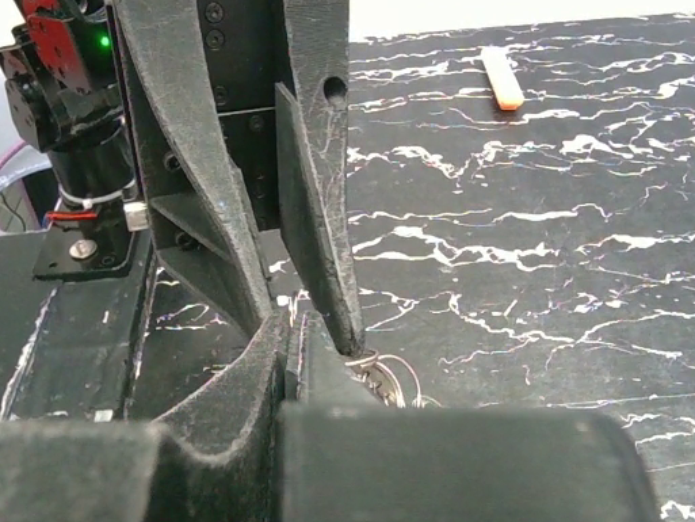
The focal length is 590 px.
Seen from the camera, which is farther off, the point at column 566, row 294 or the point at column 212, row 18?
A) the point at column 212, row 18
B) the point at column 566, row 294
B
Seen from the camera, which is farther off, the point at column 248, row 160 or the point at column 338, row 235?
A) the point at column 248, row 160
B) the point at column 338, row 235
A
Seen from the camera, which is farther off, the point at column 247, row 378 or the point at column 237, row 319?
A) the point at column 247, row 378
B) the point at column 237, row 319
B
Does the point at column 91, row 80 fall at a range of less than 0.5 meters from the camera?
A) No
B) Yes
B
